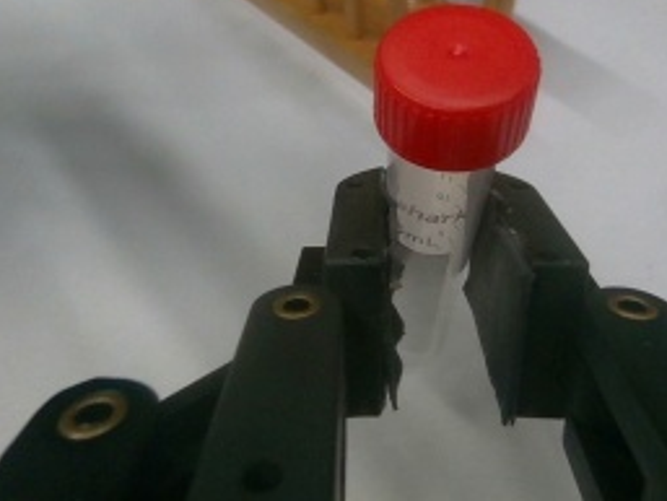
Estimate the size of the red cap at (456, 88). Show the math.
Actual size: about 2.1 cm
Edges: (456, 6), (456, 170)
Size in the image = 170 - 6 = 164 px
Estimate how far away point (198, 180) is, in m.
0.251
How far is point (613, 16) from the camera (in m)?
0.325
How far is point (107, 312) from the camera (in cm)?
21.1
